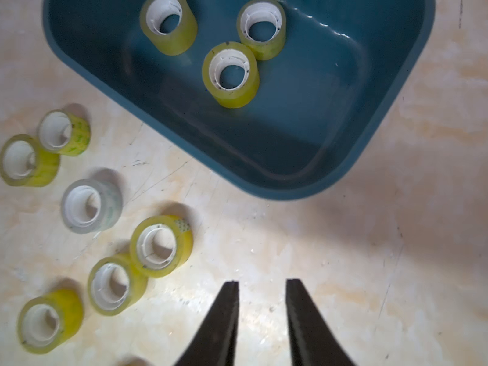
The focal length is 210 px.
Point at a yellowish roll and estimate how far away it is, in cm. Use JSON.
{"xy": [51, 315], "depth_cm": 19.7}
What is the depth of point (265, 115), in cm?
18.9
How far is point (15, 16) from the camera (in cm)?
23.8
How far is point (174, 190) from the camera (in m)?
0.196
